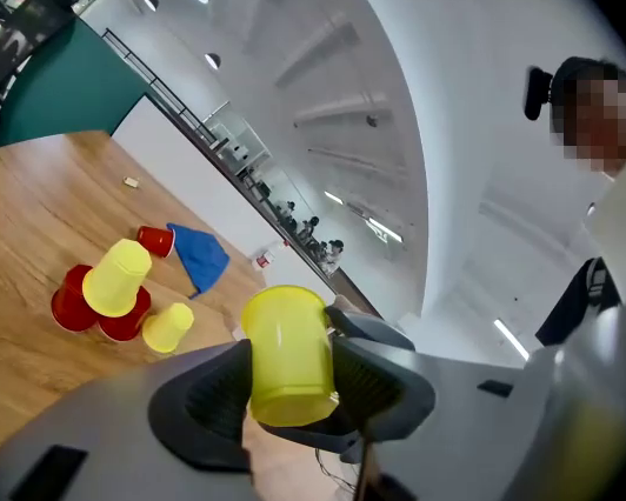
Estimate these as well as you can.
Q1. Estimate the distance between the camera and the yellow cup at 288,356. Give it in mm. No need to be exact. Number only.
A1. 80

